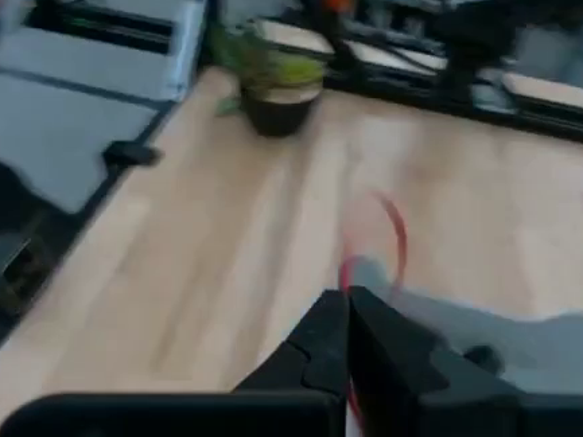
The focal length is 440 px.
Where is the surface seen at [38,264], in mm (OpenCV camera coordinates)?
(-197, 36, 341)

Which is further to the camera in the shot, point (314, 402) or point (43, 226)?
point (43, 226)

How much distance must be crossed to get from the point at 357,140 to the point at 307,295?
9.74 inches

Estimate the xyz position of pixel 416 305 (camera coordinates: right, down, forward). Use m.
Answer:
(0.095, 0.067, 0.327)

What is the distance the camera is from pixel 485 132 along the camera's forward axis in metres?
0.598

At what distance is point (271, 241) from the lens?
0.416m

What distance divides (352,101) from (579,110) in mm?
349

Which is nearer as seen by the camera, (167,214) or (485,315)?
(485,315)

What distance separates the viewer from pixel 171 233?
40.8 centimetres

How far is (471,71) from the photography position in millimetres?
582

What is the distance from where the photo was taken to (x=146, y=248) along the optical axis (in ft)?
1.289

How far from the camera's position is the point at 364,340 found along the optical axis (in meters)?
0.080

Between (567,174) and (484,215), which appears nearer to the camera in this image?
(484,215)

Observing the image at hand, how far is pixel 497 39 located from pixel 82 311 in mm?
548

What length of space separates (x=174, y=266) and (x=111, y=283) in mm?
52

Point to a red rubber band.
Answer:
[389, 248]

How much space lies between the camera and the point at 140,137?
500 mm

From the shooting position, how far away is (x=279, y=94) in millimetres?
489
